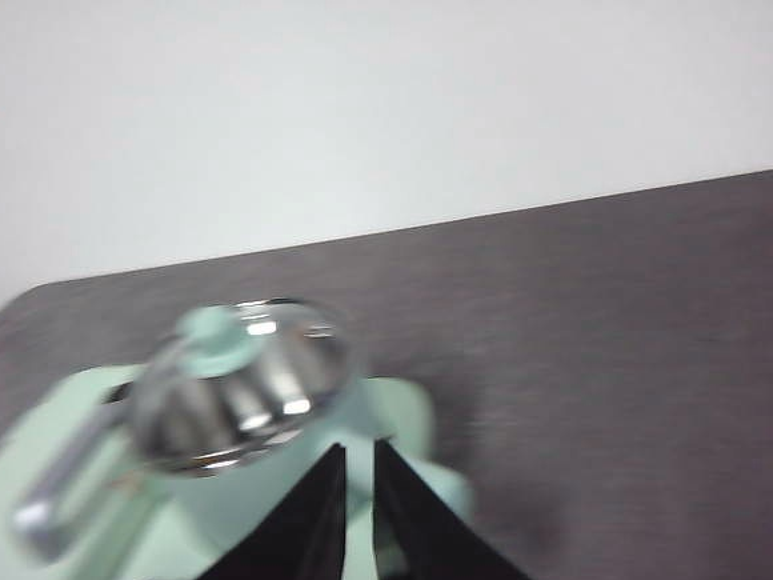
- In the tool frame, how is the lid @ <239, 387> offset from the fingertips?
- Left by 75 millimetres / down by 105 millimetres / forward by 232 millimetres.
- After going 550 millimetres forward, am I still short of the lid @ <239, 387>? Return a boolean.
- False
